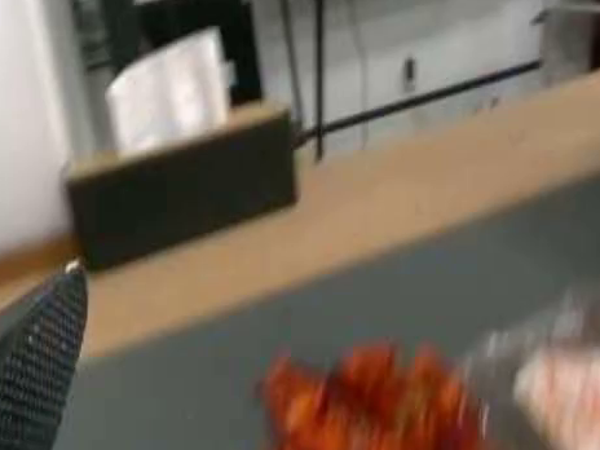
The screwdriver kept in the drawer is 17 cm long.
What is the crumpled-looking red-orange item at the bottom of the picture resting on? It is resting on the grey surface, next to a clear, plastic-looking item.
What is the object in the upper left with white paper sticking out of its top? It is a tissue box.
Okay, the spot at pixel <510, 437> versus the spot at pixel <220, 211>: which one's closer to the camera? spot at pixel <510, 437>
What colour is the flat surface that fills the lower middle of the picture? Dark grey
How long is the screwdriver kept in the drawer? 17 cm
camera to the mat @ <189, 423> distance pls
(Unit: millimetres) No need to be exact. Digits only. 397
